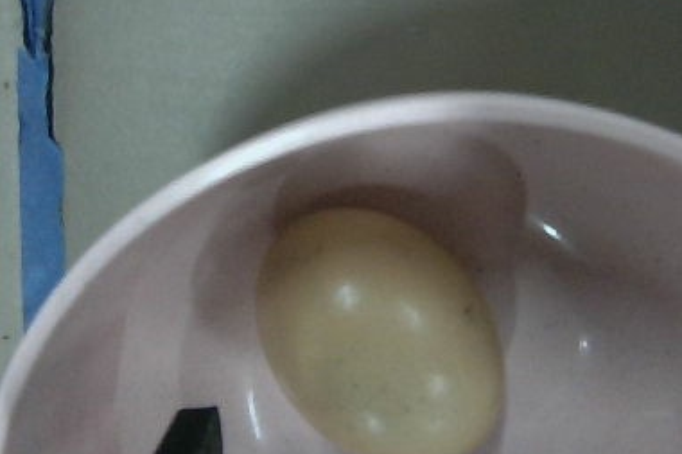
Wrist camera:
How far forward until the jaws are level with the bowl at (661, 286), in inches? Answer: 0.6 inches
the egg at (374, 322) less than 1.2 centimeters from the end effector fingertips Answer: no
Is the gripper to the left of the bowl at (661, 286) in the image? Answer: yes
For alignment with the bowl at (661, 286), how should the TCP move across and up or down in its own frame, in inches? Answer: right 1.6 inches, up 0.9 inches
